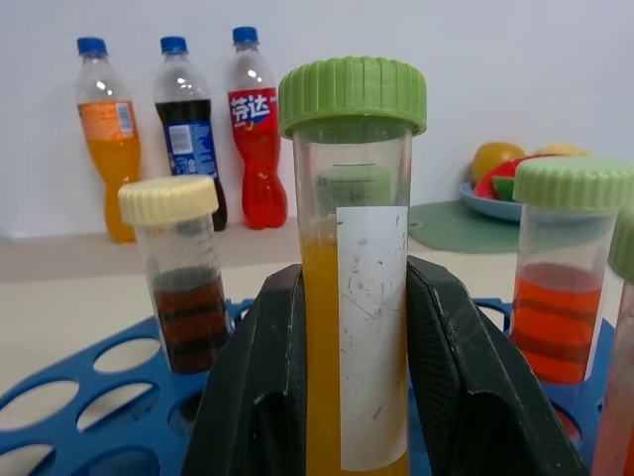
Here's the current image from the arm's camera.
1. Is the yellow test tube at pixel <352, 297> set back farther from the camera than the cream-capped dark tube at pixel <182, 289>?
Nope
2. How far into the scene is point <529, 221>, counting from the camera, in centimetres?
Around 13.4cm
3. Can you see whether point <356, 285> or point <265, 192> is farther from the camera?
Point <265, 192>
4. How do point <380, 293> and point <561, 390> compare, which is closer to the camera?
Point <380, 293>
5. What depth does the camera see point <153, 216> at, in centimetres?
Around 13.8cm
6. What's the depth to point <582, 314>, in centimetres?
Around 12.9cm
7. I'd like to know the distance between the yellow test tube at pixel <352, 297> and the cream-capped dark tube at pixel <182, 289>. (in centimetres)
Around 8.7cm
